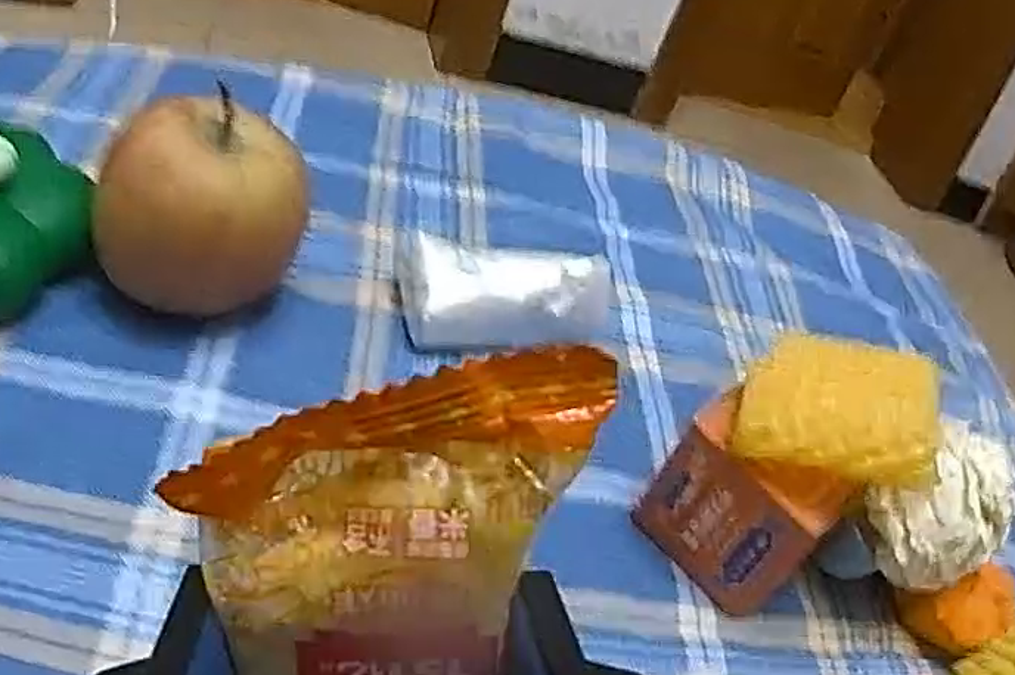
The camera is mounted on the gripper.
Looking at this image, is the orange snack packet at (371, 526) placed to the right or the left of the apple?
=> right
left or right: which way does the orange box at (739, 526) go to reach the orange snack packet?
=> left
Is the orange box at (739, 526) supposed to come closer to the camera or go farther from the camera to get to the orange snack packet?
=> closer
